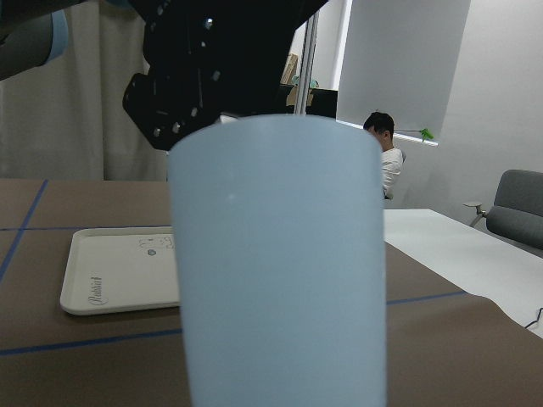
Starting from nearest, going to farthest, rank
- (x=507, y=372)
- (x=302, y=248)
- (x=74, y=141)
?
1. (x=302, y=248)
2. (x=507, y=372)
3. (x=74, y=141)

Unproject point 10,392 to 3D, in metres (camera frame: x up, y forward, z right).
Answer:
(-0.198, 0.406, -0.273)

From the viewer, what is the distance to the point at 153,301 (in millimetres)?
600

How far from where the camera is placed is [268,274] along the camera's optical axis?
0.339 ft

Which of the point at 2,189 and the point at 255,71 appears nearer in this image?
the point at 255,71

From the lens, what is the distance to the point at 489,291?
1014 millimetres

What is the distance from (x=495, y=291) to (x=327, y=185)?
3.604 ft

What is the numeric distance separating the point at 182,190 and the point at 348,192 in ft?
0.158

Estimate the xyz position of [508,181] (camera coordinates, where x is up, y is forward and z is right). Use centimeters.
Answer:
(12.8, 246.2, 148.5)

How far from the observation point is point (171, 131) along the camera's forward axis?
0.190 meters

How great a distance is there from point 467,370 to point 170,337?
40.3 centimetres

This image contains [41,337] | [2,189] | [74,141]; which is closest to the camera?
[41,337]

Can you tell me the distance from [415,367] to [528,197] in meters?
2.298

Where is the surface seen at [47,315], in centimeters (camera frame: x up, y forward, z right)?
(-15.5, 53.7, -30.8)

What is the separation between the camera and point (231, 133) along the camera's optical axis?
0.347ft

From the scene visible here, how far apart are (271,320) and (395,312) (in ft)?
1.990

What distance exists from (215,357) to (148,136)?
130mm

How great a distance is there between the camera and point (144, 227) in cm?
84.7

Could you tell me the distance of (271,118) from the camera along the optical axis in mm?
105

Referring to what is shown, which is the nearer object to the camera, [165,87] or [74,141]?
[165,87]

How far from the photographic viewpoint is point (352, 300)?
11.0 cm

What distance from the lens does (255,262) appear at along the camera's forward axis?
104 mm

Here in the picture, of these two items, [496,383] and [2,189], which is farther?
[2,189]
